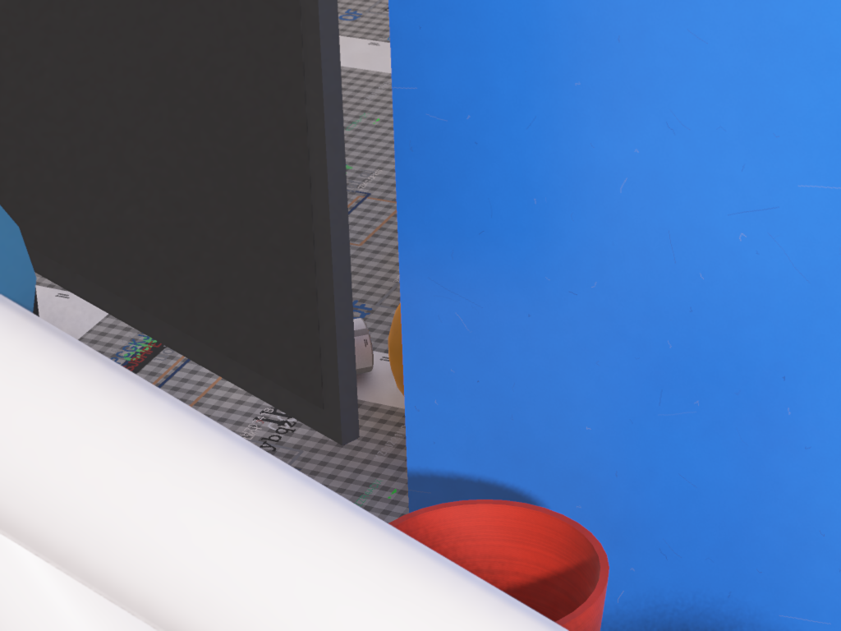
point (x=118, y=340) depth (from camera) ... 121.2 centimetres
point (x=112, y=28) camera range ... 88.5 centimetres
point (x=435, y=531) distance from point (x=717, y=541) ... 10.2 centimetres
point (x=435, y=531) camera range ... 87.7 centimetres
point (x=175, y=485) camera depth ... 59.3 centimetres
est. distance point (x=112, y=28) to point (x=341, y=517) ... 33.8 centimetres
